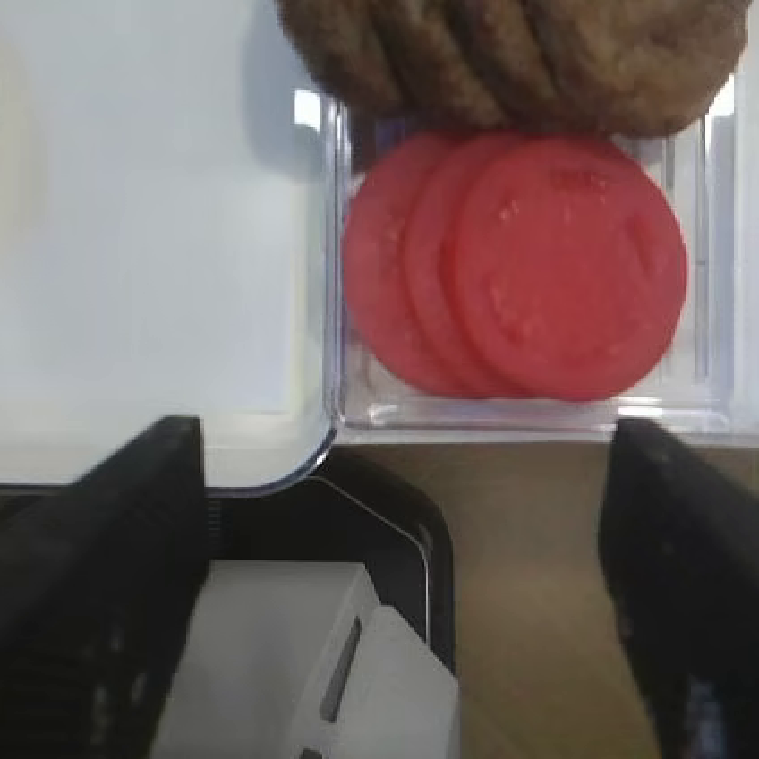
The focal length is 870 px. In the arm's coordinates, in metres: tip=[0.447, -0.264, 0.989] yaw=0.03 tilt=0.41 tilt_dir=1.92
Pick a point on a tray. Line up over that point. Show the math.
Tray: at (736, 382)
Going straight down, the gripper lands at: (464, 398)
Gap right in the picture ≈ 0.084 m
Gap up in the picture ≈ 0.002 m
Picture right, in the arm's axes = (cos(yaw), sin(yaw)) = (cos(0.03), sin(0.03)) = (1.000, 0.030)
Picture up, in the arm's axes = (-sin(yaw), cos(yaw)) = (-0.030, 1.000)
Move = gap right × picture right + gap up × picture up = 0.084 × (1.000, 0.030) + 0.002 × (-0.030, 1.000) = (0.084, 0.005) m
Target = tip + move = (0.447, -0.264) + (0.084, 0.005) = (0.531, -0.259) m
Length of the move = √(0.084² + 0.005²) = 0.084 m
Lined up before moving (within 0.02 m)? 0.084 ≥ 0.02, so no
